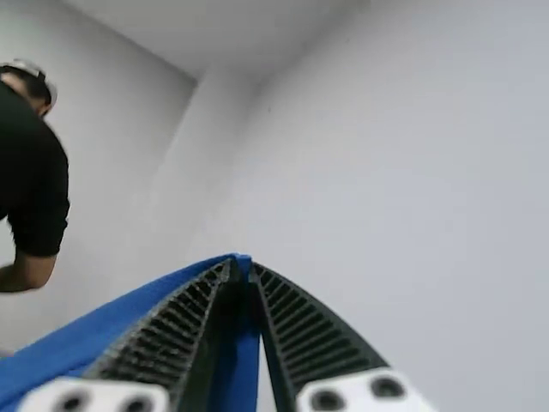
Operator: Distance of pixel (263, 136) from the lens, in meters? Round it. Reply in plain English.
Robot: In this image, the depth of pixel (263, 136) is roughly 1.30 meters.
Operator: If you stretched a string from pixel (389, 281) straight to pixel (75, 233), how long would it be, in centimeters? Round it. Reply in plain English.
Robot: The distance separating pixel (389, 281) and pixel (75, 233) is roughly 129 centimeters.
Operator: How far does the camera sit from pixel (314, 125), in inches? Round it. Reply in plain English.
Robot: The range from the camera to pixel (314, 125) is 40 inches.
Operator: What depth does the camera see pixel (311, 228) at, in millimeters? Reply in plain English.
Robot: The range from the camera to pixel (311, 228) is 835 millimeters.
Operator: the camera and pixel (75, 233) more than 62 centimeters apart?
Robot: yep
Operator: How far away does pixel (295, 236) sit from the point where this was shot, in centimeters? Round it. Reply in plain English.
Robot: The camera is separated from pixel (295, 236) by 87 centimeters.
